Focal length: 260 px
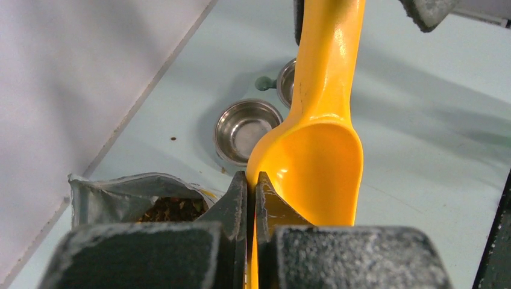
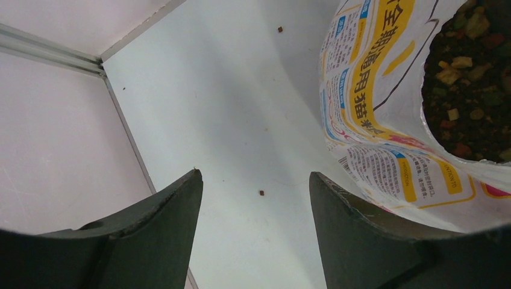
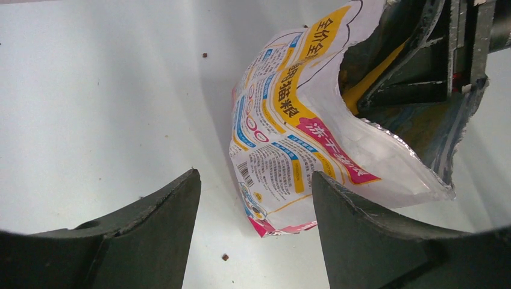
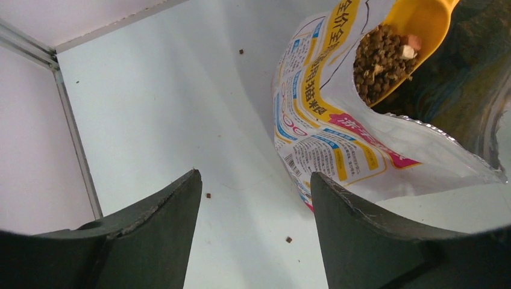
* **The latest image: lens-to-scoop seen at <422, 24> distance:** 261 mm
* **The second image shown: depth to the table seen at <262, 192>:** 453 mm
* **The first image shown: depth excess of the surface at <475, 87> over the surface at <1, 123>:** 100 mm
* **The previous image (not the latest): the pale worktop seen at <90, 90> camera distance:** 434 mm
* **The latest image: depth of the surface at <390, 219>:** 80 mm
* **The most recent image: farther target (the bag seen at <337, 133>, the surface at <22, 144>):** the surface at <22, 144>
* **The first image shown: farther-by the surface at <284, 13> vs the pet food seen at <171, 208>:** 266 mm
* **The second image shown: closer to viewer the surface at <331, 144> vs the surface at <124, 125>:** the surface at <331, 144>
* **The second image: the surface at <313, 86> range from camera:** 425 mm
